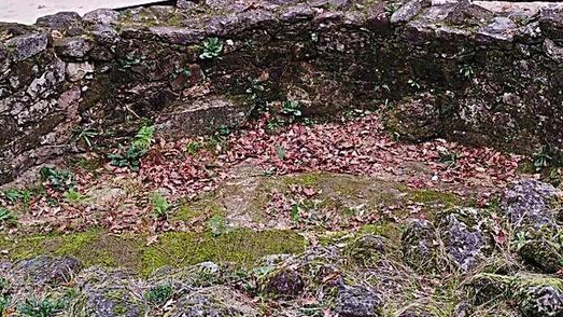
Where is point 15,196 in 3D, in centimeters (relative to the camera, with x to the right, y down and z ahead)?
(-177, 25, 616)

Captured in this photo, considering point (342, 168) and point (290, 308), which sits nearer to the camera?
point (290, 308)

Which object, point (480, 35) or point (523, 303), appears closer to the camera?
point (523, 303)

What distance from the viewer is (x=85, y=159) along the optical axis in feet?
21.5

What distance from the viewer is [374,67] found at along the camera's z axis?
270 inches

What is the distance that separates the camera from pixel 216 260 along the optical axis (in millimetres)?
5245

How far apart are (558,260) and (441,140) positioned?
349 centimetres

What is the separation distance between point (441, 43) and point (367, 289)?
352cm

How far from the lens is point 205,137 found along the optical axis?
6825 mm

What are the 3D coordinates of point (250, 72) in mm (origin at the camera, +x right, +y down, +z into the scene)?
(-233, -638, 6867)

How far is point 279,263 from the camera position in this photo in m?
3.63

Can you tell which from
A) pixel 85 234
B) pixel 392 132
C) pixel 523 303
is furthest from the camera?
pixel 392 132

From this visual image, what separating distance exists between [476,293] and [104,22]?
13.4 ft

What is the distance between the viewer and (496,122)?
664cm

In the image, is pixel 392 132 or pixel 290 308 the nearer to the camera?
pixel 290 308

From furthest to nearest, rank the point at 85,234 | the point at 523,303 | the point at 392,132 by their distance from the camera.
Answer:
the point at 392,132 → the point at 85,234 → the point at 523,303

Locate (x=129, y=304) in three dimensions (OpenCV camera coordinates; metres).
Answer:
(-0.54, 0.52, 3.32)

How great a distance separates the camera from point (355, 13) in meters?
6.76

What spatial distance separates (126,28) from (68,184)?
1.18 m

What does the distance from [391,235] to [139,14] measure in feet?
9.11

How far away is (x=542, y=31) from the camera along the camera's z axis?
6366mm

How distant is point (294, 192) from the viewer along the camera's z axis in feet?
20.0

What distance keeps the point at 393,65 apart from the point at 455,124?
2.06 feet
